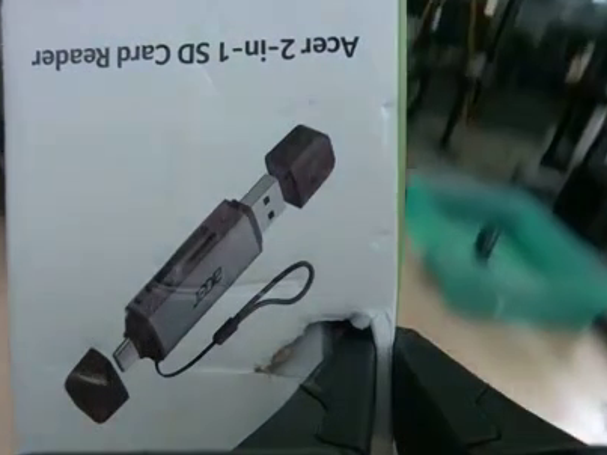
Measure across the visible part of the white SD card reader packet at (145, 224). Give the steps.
Real span ≈ 8.2 cm
Endpoints: (8, 226), (396, 222)
Span in pixels = √((396 − 8)² + (226 − 222)²) = 388 px
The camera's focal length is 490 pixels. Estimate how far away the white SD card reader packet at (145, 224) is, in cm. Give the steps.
Distance from the camera = focal length × real span / span in pixels = 490 × 8.2 / 388 = 10.4 cm
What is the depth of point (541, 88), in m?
3.95
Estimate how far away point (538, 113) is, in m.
4.02
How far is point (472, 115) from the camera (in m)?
4.28
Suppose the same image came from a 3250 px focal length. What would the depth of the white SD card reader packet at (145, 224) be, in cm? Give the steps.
Distance from the camera = focal length × real span / span in pixels = 3250 × 8.2 / 388 = 68.7 cm
